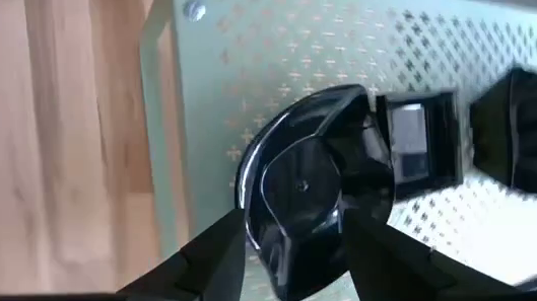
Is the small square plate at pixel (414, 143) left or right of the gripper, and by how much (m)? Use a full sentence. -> In the left-right direction, the small square plate at pixel (414, 143) is displaced from the claw by 0.077 meters right.
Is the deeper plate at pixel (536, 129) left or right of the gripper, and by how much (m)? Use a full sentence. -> In the left-right direction, the deeper plate at pixel (536, 129) is displaced from the claw by 0.187 meters right.
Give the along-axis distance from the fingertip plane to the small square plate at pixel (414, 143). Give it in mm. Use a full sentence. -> The approach-axis offset between the TCP and the small square plate at pixel (414, 143) is 88 millimeters.
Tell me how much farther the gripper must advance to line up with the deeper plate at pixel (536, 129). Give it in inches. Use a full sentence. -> Only counting the approach direction, the deeper plate at pixel (536, 129) is forward of the fingertip plane by 5.4 inches.
